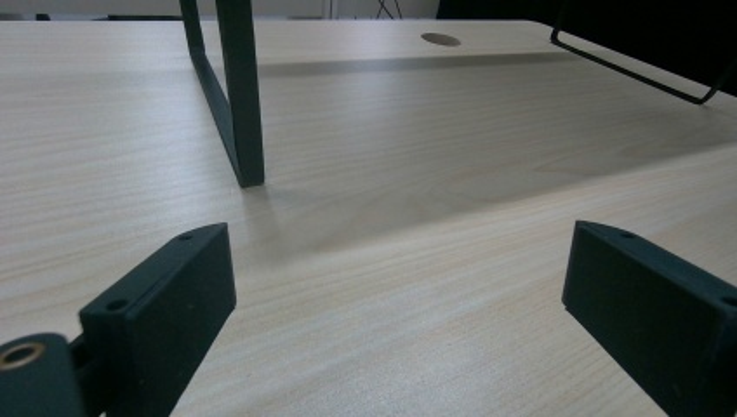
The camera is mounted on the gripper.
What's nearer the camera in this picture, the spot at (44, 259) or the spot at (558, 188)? spot at (44, 259)
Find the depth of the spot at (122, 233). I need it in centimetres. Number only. 21
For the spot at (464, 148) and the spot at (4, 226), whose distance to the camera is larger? spot at (464, 148)
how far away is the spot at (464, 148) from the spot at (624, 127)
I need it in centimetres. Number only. 22
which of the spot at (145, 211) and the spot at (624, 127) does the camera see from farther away spot at (624, 127)
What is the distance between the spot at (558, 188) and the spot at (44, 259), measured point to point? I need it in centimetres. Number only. 34
